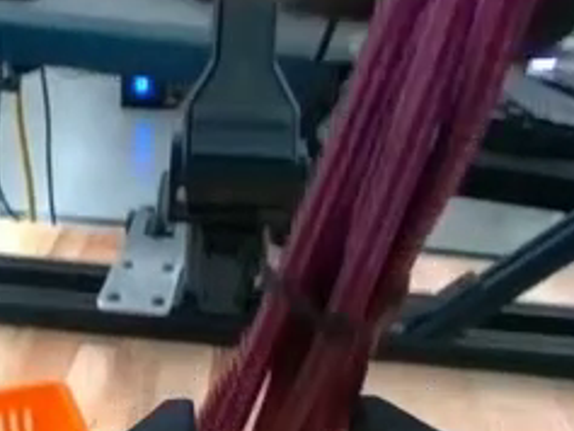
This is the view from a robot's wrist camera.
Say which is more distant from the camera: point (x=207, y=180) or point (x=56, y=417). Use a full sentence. Between point (x=207, y=180) and point (x=56, y=417), the one lying at greater depth is point (x=207, y=180).
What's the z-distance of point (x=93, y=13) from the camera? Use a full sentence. Point (x=93, y=13) appears at a camera distance of 84.1 centimeters.
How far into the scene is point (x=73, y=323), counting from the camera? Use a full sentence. Relative to the camera, point (x=73, y=323) sits at a depth of 51.4 centimeters.
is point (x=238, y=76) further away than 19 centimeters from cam yes
